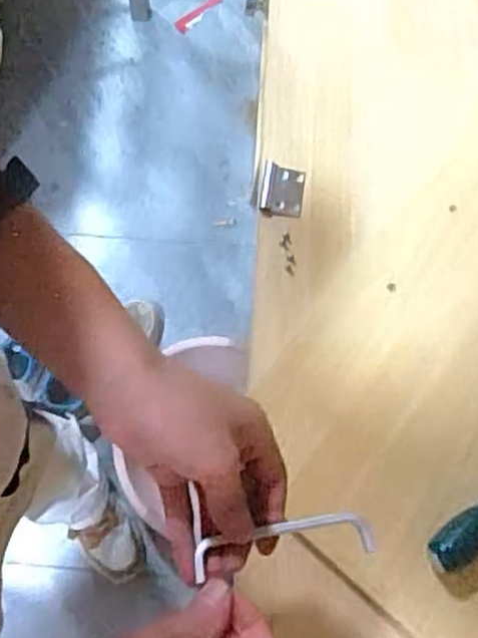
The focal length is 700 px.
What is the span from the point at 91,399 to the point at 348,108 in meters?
0.407

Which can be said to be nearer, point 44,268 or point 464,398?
point 44,268

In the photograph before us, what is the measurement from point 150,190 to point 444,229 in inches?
34.99

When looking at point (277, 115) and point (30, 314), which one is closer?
point (30, 314)

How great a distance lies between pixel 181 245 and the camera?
1.395 m

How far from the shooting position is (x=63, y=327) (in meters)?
0.373

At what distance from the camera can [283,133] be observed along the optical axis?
64.1 cm

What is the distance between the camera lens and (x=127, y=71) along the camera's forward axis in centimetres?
143.4

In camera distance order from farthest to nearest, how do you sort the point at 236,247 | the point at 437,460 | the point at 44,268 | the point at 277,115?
the point at 236,247 → the point at 277,115 → the point at 437,460 → the point at 44,268

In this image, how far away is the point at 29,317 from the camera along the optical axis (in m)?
0.374

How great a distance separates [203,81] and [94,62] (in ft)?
0.796

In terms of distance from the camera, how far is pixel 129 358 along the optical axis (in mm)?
379

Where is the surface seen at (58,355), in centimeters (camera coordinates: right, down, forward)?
(-9.7, 1.8, 37.8)

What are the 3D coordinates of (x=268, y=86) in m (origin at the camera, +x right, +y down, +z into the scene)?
(0.029, -0.228, 0.659)

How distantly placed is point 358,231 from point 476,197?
110 mm

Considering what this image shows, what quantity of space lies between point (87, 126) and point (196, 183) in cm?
26.9

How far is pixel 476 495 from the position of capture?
22.59 inches

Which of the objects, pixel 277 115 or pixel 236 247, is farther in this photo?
pixel 236 247

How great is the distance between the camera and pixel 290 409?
0.586 metres

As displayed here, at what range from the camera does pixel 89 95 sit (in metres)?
1.424

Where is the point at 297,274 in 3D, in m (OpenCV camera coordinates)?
(0.050, -0.043, 0.625)

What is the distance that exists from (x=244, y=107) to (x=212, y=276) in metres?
0.357

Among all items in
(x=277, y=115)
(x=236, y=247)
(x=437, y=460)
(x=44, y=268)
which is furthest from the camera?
(x=236, y=247)
